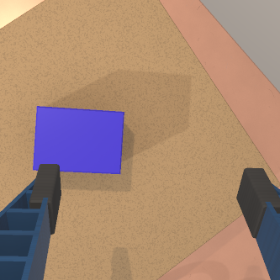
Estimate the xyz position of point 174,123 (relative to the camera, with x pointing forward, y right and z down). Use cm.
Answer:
(29.0, 2.7, -1.3)

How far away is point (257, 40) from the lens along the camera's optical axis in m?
0.72

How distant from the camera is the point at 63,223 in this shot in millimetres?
277

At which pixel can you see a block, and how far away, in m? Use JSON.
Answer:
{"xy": [79, 140], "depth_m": 0.233}

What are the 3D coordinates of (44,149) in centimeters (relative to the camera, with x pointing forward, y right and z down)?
(22.9, -6.1, 0.6)

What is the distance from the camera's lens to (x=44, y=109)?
0.748 feet

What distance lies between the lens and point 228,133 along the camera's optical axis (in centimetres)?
30.0

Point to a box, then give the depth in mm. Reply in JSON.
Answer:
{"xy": [94, 67], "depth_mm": 276}

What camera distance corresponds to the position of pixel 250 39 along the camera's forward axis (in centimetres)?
74.1

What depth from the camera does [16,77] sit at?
0.26 metres

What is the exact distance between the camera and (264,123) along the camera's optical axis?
0.38 m

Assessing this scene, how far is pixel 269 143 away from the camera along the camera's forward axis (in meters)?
0.38
